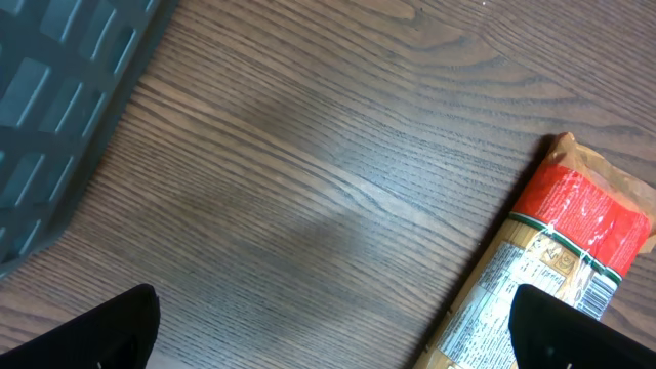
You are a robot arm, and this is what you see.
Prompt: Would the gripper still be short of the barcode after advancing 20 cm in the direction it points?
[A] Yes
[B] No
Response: [B] No

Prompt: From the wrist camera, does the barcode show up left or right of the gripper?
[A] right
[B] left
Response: [A] right

